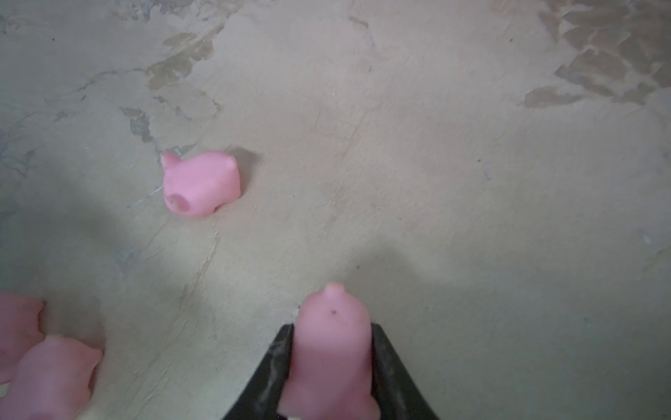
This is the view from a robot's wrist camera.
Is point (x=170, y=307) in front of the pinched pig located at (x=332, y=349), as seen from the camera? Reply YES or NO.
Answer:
NO.
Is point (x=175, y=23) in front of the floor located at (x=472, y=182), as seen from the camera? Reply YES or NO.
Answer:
NO.
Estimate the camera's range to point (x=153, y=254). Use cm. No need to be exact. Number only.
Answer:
15
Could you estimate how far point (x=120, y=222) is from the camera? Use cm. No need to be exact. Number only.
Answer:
16
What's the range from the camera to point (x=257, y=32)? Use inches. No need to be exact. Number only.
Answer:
7
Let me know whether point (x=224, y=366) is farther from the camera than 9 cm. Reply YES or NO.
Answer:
YES.
